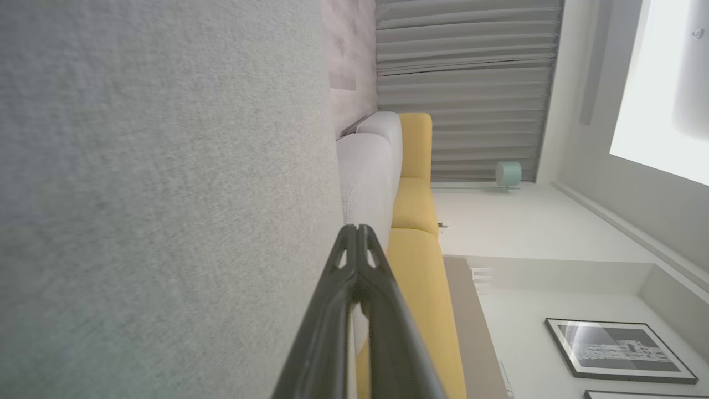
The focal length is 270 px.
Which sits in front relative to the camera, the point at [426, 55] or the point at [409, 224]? point at [409, 224]
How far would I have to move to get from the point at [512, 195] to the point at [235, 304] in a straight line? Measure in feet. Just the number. 11.4
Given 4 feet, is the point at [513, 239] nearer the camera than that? No
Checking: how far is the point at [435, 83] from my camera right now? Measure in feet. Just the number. 10.7
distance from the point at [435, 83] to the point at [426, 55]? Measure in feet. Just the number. 1.1
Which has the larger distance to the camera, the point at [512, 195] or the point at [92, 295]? point at [512, 195]
